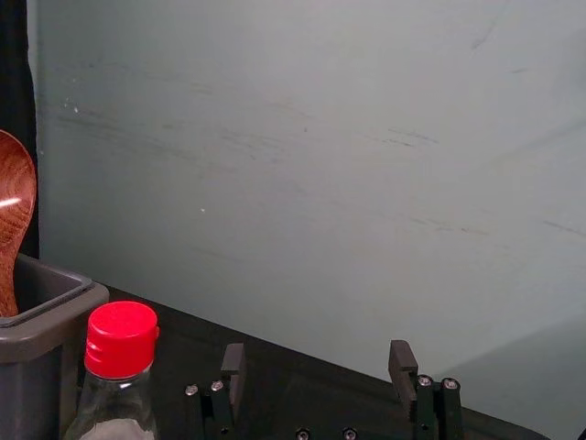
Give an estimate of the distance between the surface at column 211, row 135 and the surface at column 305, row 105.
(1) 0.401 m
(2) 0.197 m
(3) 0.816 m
2
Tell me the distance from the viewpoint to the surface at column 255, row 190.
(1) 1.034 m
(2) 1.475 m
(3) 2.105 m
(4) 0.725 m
4
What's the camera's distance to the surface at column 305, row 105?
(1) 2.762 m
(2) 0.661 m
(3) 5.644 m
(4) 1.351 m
2
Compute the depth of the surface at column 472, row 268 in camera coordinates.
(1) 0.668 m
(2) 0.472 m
1
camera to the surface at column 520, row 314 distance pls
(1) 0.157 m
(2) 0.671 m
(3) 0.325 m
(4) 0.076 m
2
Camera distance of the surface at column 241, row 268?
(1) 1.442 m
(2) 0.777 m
2
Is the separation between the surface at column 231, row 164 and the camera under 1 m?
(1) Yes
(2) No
1
